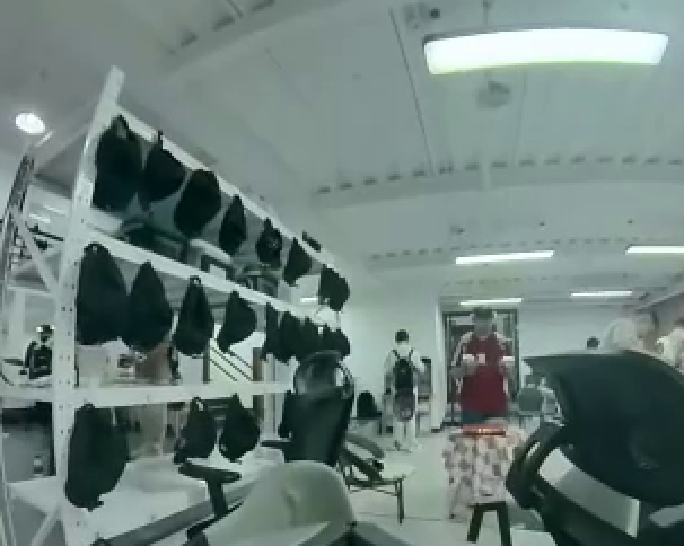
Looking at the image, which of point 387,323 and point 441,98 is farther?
point 387,323

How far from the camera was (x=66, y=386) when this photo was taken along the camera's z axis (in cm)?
69.3

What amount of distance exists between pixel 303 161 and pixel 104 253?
100.16 inches

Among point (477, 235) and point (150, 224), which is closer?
point (150, 224)

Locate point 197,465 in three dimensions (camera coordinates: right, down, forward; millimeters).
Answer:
(-540, 681, 1055)

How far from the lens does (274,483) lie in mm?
923

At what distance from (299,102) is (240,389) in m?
2.062

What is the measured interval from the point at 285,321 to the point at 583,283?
525.5cm

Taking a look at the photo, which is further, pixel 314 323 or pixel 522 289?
pixel 522 289

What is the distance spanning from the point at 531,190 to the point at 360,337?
3199 millimetres

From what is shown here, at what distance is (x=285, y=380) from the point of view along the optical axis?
1.768 m

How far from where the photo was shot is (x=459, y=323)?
206.37 inches

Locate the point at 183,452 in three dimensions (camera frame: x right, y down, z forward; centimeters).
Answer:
(-56.0, 59.9, 100.9)

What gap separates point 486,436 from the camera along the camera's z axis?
1970 millimetres

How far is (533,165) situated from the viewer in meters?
3.045

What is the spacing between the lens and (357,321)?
5308 mm

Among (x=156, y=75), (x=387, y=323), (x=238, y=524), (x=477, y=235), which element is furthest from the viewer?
(x=387, y=323)

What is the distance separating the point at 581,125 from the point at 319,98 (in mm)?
2047

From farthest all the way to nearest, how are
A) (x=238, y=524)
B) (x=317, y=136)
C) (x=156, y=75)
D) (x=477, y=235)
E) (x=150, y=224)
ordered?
(x=477, y=235) → (x=317, y=136) → (x=156, y=75) → (x=150, y=224) → (x=238, y=524)

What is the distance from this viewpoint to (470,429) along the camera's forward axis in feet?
6.732

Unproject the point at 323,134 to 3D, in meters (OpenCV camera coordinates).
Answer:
(-0.148, -1.145, 2.821)

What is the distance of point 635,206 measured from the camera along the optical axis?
3366mm

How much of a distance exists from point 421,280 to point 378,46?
3.589m
